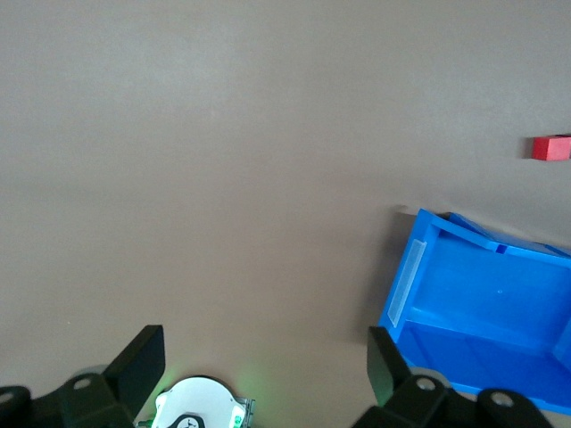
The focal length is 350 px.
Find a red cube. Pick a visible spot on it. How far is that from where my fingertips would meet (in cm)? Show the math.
Where the fingertips would meet: pixel (266, 348), depth ~ 16.4 cm
Red cube: pixel (551, 148), depth ~ 51.9 cm
Ahead = object depth - fingertip depth = 51.9 - 16.4 = 35.5 cm
Right of the fingertips ~ 41.0 cm
Down from the fingertips ~ -16.7 cm
Total distance = sqrt(ahead**2 + right**2 + down**2) = sqrt(35.5**2 + 41.0**2 + (-16.7)**2) = 56.7 cm
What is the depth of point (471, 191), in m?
0.567
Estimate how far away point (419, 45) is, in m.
0.515
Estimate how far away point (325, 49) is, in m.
0.522
